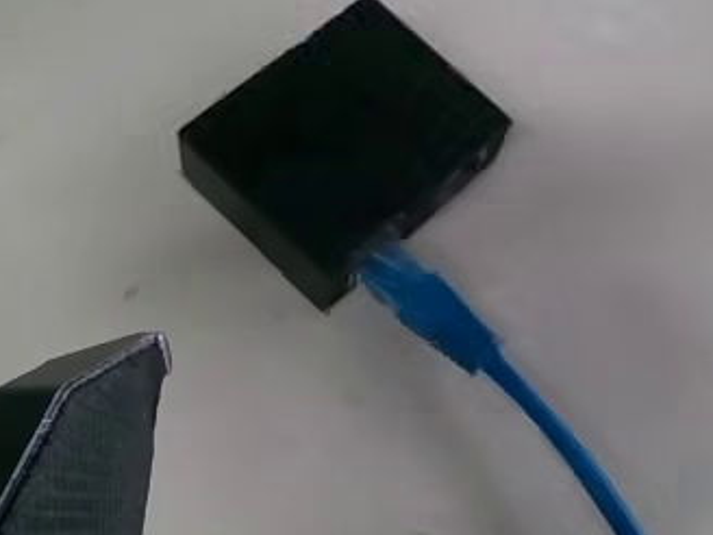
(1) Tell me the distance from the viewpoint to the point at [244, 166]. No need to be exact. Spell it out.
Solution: one hundred sixty-seven millimetres
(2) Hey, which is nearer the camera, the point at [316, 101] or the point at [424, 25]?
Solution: the point at [316, 101]
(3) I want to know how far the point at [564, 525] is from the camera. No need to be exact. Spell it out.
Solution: one hundred fifty-four millimetres
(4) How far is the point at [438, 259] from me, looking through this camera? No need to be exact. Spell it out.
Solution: one hundred seventy-six millimetres
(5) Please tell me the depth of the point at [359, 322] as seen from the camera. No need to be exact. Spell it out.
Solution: one hundred seventy millimetres
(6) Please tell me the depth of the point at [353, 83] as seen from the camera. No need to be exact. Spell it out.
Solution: one hundred seventy-six millimetres
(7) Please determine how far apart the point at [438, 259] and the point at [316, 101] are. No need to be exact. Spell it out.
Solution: forty millimetres
